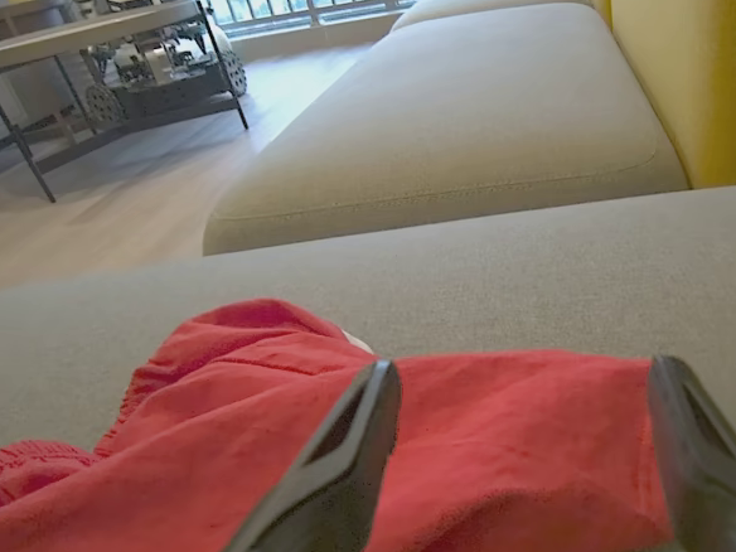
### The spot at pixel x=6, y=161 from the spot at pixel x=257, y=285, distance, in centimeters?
296 centimeters

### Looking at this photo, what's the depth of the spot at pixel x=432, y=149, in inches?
28 inches

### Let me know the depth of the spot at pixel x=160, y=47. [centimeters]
317 centimeters

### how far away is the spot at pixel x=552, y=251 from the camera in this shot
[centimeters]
40 centimeters

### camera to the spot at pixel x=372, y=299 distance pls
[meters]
0.40 meters

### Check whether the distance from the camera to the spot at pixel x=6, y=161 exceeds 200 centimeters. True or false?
true

